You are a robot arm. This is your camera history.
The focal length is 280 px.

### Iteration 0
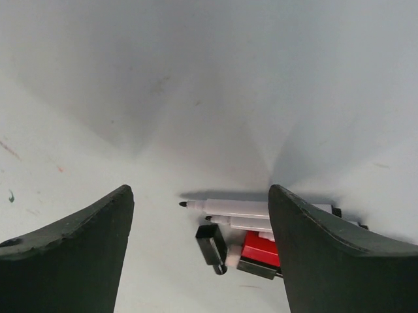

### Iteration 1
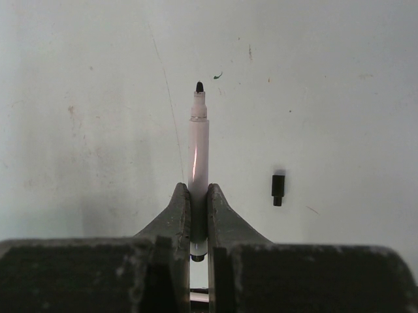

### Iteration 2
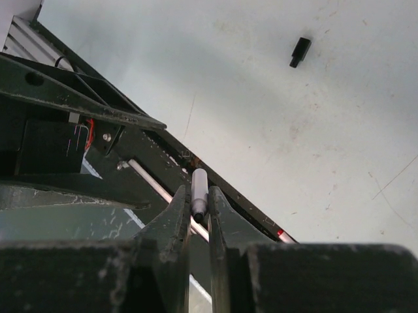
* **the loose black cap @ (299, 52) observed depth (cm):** 32.7
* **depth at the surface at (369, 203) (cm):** 30.8
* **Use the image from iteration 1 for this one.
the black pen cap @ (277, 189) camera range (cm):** 30.2
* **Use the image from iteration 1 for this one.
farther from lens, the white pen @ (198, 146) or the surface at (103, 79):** surface at (103, 79)
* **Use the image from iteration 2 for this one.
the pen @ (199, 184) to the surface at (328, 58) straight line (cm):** 25.5
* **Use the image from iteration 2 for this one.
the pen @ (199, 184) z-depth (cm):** 15.2
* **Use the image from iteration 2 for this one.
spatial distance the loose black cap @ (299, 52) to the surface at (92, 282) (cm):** 34.5
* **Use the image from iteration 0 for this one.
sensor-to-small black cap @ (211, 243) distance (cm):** 16.7
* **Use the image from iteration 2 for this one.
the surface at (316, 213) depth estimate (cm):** 33.4
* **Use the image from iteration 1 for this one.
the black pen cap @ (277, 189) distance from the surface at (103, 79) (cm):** 29.0
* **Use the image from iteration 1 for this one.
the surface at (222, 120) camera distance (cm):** 33.8
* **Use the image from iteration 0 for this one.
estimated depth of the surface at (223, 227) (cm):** 17.4
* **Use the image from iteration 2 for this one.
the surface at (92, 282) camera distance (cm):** 3.2
